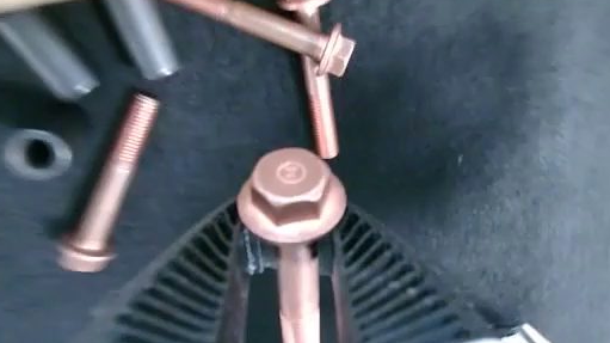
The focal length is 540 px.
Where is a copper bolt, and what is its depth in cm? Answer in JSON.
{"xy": [84, 251], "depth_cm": 21.4}
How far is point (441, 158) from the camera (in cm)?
23.5
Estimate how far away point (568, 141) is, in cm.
23.9
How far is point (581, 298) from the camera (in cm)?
26.6
